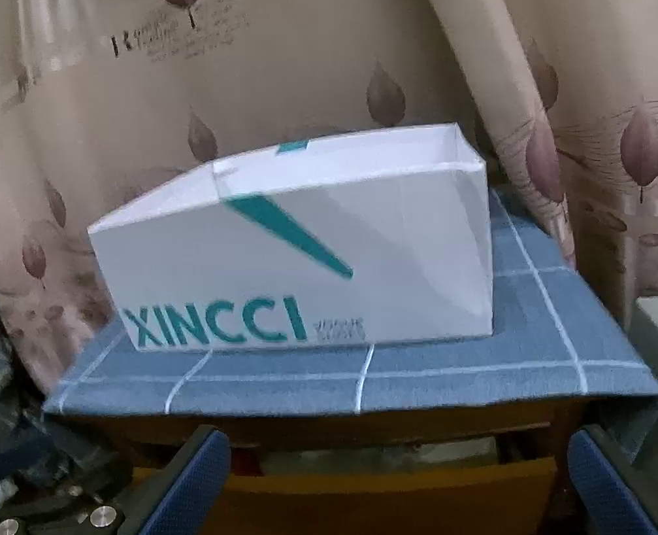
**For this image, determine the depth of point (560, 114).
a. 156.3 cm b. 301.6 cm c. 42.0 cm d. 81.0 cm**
c.

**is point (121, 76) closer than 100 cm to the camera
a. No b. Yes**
b.

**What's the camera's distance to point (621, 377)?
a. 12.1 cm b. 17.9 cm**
b.

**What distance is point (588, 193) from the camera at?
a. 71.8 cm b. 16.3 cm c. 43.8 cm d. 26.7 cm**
c.

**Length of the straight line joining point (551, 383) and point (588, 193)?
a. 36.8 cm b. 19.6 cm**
a.

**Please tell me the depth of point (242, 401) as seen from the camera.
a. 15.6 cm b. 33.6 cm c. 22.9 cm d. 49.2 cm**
c.

